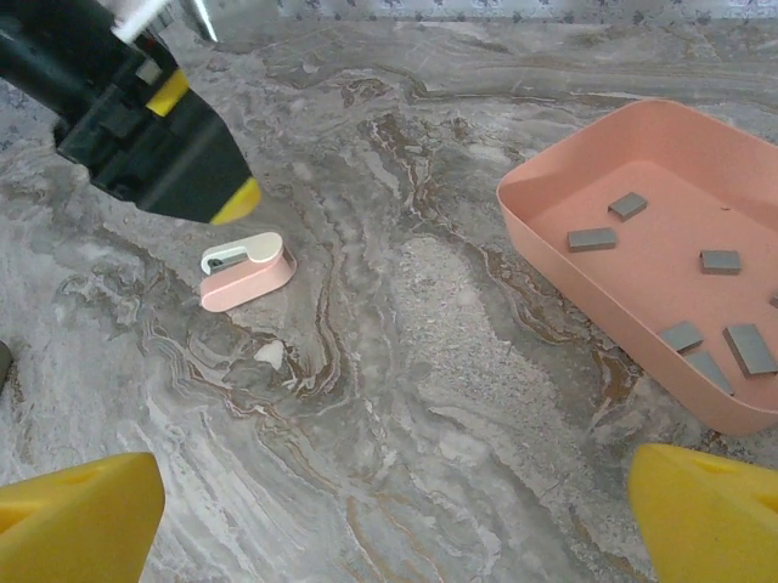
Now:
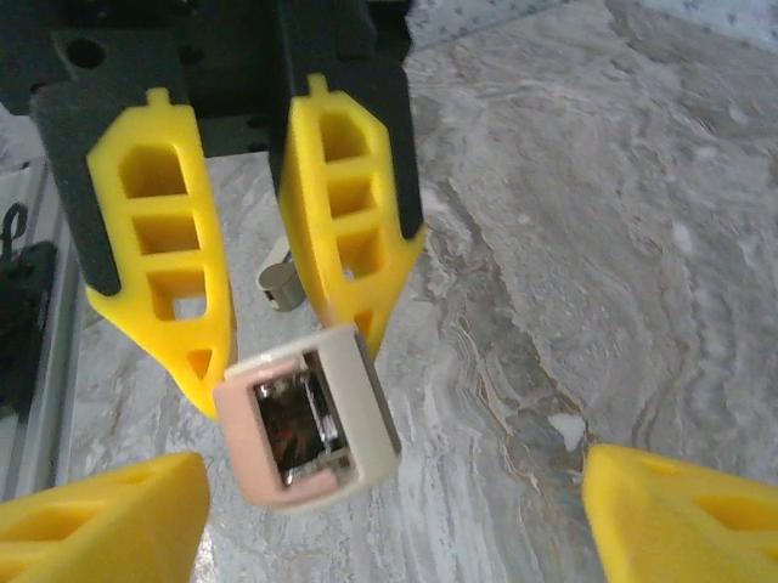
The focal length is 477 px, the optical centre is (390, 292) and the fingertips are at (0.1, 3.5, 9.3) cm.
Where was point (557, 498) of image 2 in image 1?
[282, 408]
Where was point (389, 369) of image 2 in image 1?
[108, 409]
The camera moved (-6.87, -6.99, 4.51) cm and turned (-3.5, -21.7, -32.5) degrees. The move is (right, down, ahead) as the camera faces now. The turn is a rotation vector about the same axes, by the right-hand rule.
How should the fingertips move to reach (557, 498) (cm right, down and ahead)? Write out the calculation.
In image 1: (282, 408)
Lens distortion: small
Without the rotation = (282, 408) rotated by (3.5, 21.7, 32.5) degrees = (420, 352)
Parallax in y = 352 - 498 = -146 px
Pixels from centre = 352 - 292 = 60 px
Depth = (focal length * move down - pixels from centre * move ahead) / parallax = (477 * (-6.99) - 60 * 4.51) / (-146) = (-3334.23 - 270.6) / (-146) = -3604.83 / (-146) = 24.7 cm
Right of the camera = (x - centre x) * depth / focal length = (557 - 390) * 24.7 / 477 = 8.6 cm
Down from the camera = (y - centre y) * depth / focal length = (498 - 292) * 24.7 / 477 = 10.7 cm
From the fingertips = (right, down, depth) - fingertips = (8.6, 10.7, 24.7) - (0.1, 3.5, 9.3) = (8.5, 7.2, 15.4) cm
Between the fingers? no
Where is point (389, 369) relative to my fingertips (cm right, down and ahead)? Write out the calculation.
In image 1: (108, 409)
Lens distortion: small
Without the rotation = (108, 409) rotated by (3.5, 21.7, 32.5) degrees = (301, 266)
Parallax in y = 266 - 369 = -103 px
Pixels from centre = 266 - 292 = -26 px
Depth = (focal length * move down - pixels from centre * move ahead) / parallax = (477 * (-6.99) - (-26) * 4.51) / (-103) = (-3334.23 - (-117.26)) / (-103) = -3216.97 / (-103) = 31.2 cm
Right of the camera = (x - centre x) * depth / focal length = (389 - 390) * 31.2 / 477 = -0.1 cm
Down from the camera = (y - centre y) * depth / focal length = (369 - 292) * 31.2 / 477 = 5.0 cm
From the fingertips = (right, down, depth) - fingertips = (-0.1, 5.0, 31.2) - (0.1, 3.5, 9.3) = (-0.2, 1.5, 21.9) cm
Between the fingers? no
